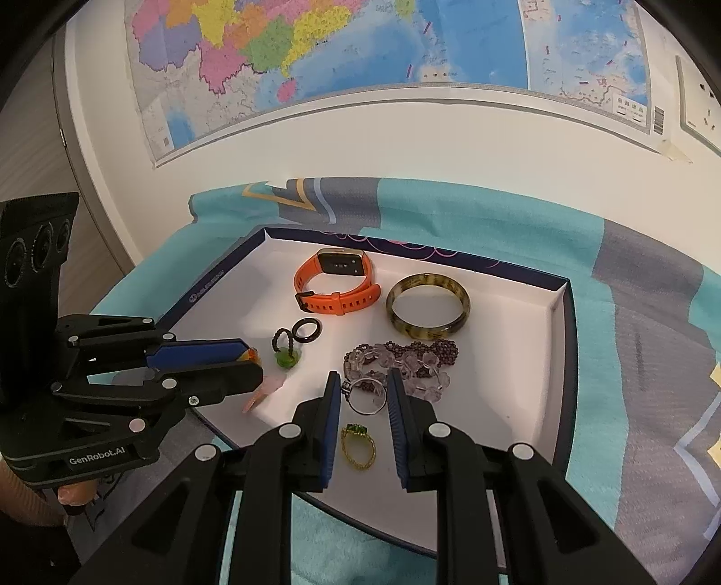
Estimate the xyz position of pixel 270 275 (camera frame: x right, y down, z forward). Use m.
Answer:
(-0.091, -0.036, 0.261)

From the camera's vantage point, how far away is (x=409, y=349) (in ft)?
0.57

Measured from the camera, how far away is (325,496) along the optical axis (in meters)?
0.12

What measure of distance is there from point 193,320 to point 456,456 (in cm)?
23.7

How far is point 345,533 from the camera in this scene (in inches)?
4.14

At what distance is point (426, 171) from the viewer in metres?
0.27

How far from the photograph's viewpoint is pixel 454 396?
0.15m

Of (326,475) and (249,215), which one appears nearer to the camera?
(326,475)

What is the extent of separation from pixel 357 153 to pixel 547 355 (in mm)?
290

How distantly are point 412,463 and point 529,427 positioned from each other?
3.99 inches

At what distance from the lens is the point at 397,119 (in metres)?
0.24

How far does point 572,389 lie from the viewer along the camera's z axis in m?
0.11

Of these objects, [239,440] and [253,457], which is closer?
[253,457]

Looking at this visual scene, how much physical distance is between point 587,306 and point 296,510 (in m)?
0.25

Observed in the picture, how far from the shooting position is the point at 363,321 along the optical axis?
20.3 centimetres

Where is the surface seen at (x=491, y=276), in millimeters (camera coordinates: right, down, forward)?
(98, -27, 192)

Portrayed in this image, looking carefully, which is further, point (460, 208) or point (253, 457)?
point (460, 208)
